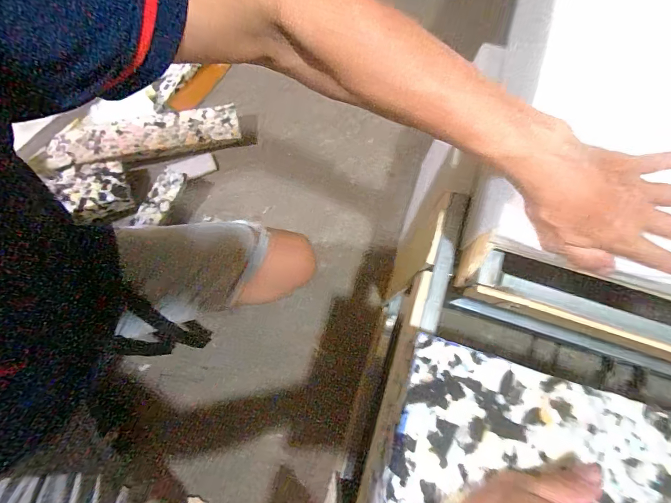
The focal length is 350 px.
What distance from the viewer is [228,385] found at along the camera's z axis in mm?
701

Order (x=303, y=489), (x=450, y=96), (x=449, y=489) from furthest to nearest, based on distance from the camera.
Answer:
1. (x=303, y=489)
2. (x=449, y=489)
3. (x=450, y=96)

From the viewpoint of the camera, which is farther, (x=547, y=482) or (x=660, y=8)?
(x=660, y=8)

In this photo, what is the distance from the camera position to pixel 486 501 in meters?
0.250

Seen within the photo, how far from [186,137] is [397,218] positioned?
0.527m

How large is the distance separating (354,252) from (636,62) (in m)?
0.607

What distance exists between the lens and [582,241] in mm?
284

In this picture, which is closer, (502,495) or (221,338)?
(502,495)

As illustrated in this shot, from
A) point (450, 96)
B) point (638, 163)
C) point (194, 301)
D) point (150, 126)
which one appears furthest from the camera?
point (150, 126)

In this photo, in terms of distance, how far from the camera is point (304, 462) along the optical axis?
68.1 cm

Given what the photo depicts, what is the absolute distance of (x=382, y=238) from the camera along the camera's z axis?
80.9 centimetres

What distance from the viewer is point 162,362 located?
691 millimetres

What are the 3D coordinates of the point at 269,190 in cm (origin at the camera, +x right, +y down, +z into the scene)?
(-15.8, -14.6, 85.3)

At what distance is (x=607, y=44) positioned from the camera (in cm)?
60.9

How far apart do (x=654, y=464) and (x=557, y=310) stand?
5.49 inches

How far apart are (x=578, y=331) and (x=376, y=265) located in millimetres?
383

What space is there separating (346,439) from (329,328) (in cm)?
20.8

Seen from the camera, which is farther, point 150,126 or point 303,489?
point 150,126

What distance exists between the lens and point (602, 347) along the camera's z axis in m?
0.521

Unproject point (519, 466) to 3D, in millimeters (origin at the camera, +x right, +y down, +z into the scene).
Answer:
(143, 167, 277)

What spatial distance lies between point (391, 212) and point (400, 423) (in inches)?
23.52

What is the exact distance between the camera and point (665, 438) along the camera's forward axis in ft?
0.944

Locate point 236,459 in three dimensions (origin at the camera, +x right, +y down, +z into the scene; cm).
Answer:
(-19.0, 40.0, 68.1)
